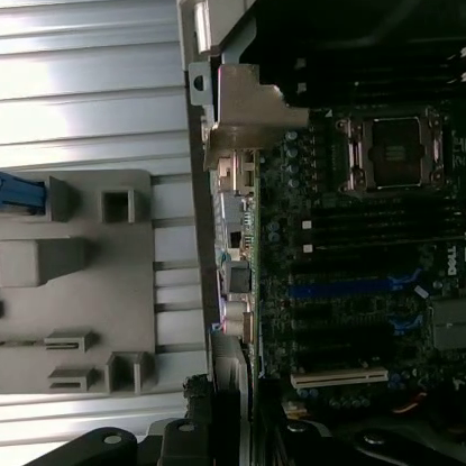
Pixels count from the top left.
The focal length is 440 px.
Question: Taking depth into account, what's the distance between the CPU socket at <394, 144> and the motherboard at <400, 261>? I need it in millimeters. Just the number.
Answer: 104

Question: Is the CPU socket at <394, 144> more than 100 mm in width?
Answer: No

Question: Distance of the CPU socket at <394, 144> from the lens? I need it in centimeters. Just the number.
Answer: 38.7

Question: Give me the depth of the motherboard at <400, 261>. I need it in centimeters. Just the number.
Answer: 39.8

